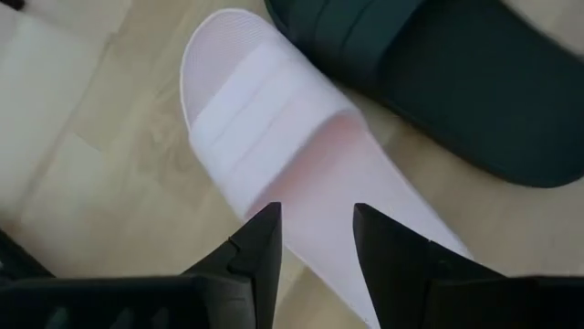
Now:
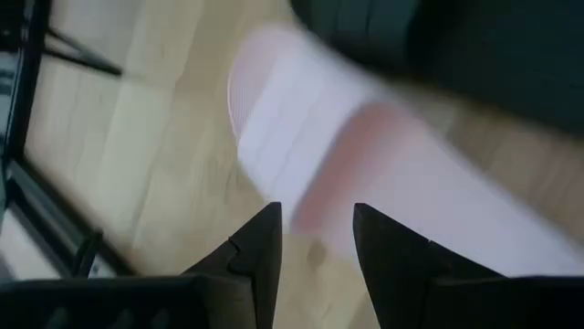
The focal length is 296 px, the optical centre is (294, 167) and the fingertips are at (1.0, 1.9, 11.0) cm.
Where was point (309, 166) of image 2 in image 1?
[275, 163]
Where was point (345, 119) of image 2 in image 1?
[318, 125]
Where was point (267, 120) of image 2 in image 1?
[232, 109]
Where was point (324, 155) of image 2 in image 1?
[292, 155]
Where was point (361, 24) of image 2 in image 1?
[339, 37]
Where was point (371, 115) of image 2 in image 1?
[337, 125]
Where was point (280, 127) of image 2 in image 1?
[247, 119]
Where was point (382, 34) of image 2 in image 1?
[357, 56]
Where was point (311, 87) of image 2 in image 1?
[287, 87]
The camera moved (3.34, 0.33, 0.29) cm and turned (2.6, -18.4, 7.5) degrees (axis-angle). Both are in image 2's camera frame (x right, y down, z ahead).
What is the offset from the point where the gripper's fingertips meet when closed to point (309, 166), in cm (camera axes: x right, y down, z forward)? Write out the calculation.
Match in image 1: (275, 163)
Lens distortion: small
Corrected for the turn = (275, 163) rotated by (-2.6, 18.4, -7.5) degrees = (372, 173)
Shift in x = 372 - 309 = 63 px
Pixels from centre = 372 - 294 = 78 px
Depth = (focal length · move right - pixels from centre · move ahead) / shift = (296 · 3.34 - 78 · 0.29) / 63 = (988.64 - 22.62) / 63 = 966.02 / 63 = 15.3 cm
Right of the camera = (x - centre x) · depth / focal length = (309 - 294) · 15.3 / 296 = 0.8 cm
Down from the camera = (y - centre y) · depth / focal length = (166 - 167) · 15.3 / 296 = -0.1 cm
From the fingertips = (right, down, depth) - fingertips = (0.8, -0.1, 15.3) - (1.0, 1.9, 11.0) = (-0.2, -2.0, 4.3) cm
Is that point where the fingertips would close? no
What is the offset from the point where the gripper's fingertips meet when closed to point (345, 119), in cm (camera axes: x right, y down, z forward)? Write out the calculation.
Match in image 1: (318, 125)
Lens distortion: small
Corrected for the turn = (318, 125) rotated by (-2.6, 18.4, -7.5) degrees = (414, 126)
Shift in x = 414 - 345 = 69 px
Pixels from centre = 414 - 294 = 120 px
Depth = (focal length · move right - pixels from centre · move ahead) / shift = (296 · 3.34 - 120 · 0.29) / 69 = (988.64 - 34.8) / 69 = 953.84 / 69 = 13.8 cm
Right of the camera = (x - centre x) · depth / focal length = (345 - 294) · 13.8 / 296 = 2.4 cm
Down from the camera = (y - centre y) · depth / focal length = (119 - 167) · 13.8 / 296 = -2.2 cm
From the fingertips = (right, down, depth) - fingertips = (2.4, -2.2, 13.8) - (1.0, 1.9, 11.0) = (1.4, -4.1, 2.8) cm
Is that point where the fingertips would close? no
